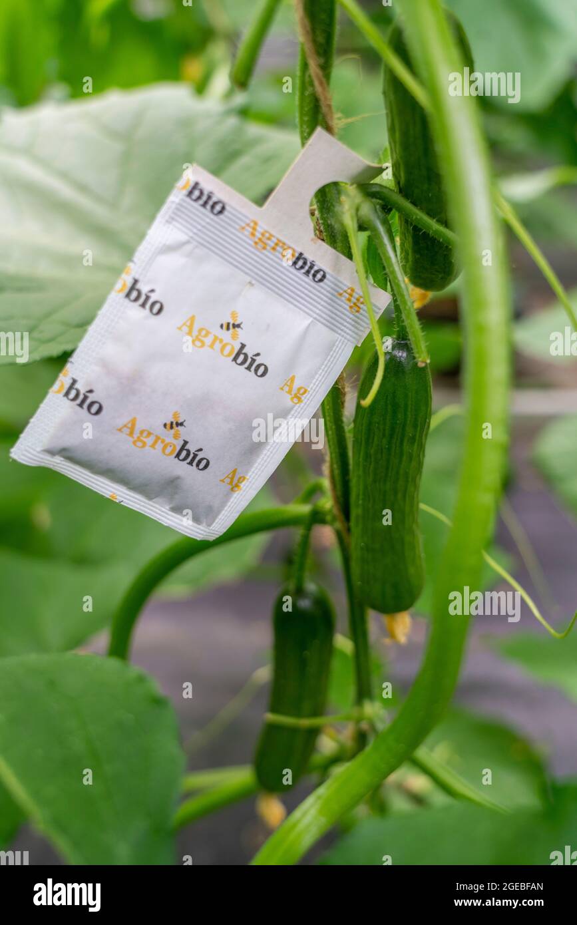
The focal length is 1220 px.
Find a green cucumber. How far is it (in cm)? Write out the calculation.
Location: (419, 171)
Edges: (396, 24), (427, 287)
Size in the image = sqrt((427 - 396)^2 + (287 - 24)^2) = 265 px
Real size ≈ 6.3 cm
Depth = focal length * real size / size in the image = 1220 * 6.3 / 265 = 29.0 cm
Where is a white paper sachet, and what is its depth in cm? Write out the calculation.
Location: (208, 351)
Edges: (108, 493), (347, 149)
Size in the image = sqrt((347 - 108)^2 + (493 - 149)^2) = 419 px
Real size ≈ 10.0 cm
Depth = focal length * real size / size in the image = 1220 * 10.0 / 419 = 29.1 cm
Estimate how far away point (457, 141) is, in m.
0.23
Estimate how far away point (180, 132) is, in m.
0.41
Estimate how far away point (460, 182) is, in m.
0.23
